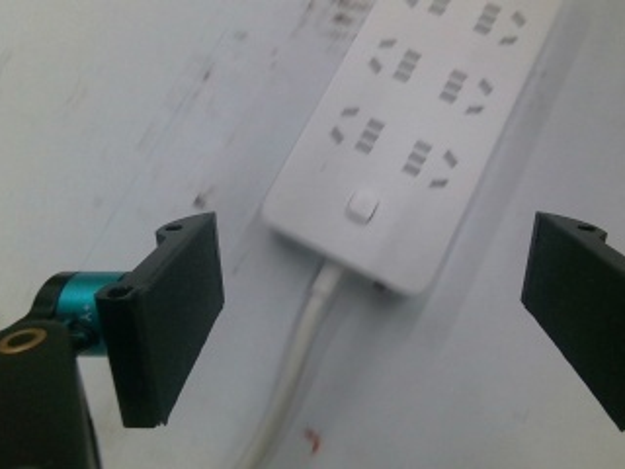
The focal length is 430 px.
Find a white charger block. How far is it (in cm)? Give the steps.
Position in the image: (368, 196)
Edges: (335, 77), (490, 151)
Size in pixels = sqrt((490 - 335)^2 + (151 - 77)^2) = 172 px
Physical size ≈ 8.4 cm
Depth = focal length * physical size / size in pixels = 430 * 8.4 / 172 = 21.0 cm
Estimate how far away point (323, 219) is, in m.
0.20
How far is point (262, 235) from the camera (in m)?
0.23
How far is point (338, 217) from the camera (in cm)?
19.6
